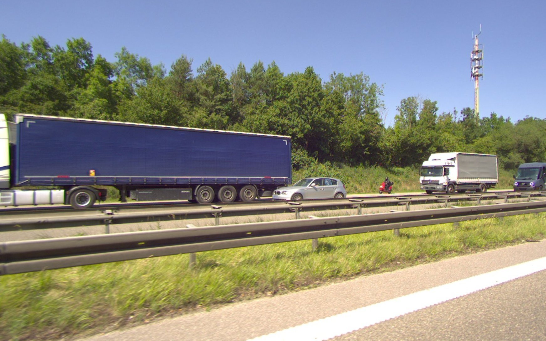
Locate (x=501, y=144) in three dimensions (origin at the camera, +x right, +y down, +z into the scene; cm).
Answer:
(4392, -477, 5860)

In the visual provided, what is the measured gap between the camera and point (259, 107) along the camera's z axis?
37.0 meters

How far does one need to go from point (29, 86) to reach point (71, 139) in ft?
65.0

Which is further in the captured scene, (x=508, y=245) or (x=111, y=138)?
(x=111, y=138)

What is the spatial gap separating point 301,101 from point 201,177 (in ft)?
80.5

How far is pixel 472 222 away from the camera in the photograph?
7206 mm

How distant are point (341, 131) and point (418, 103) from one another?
27.1 metres

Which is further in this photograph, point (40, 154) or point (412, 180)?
point (412, 180)

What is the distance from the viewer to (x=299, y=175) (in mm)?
20099

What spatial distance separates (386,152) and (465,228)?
4155 cm

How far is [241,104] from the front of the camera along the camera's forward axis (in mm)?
43197

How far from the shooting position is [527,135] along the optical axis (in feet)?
192

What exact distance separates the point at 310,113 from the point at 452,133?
4022 centimetres

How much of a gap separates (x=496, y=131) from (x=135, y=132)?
2703 inches

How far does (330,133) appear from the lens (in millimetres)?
44850

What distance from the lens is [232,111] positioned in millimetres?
40971

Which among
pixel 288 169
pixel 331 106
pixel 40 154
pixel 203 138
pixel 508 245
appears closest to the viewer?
pixel 508 245

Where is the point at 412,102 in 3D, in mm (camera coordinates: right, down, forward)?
(28478, -13335, 62499)

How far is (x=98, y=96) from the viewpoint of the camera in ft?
90.7

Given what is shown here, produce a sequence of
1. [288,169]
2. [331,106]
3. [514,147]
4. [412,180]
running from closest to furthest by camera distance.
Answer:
[288,169] → [331,106] → [412,180] → [514,147]

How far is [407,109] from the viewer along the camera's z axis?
65.0m

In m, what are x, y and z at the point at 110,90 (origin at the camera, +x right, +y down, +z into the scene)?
(-15.78, -7.48, 30.18)

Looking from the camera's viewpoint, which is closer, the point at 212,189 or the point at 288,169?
the point at 212,189
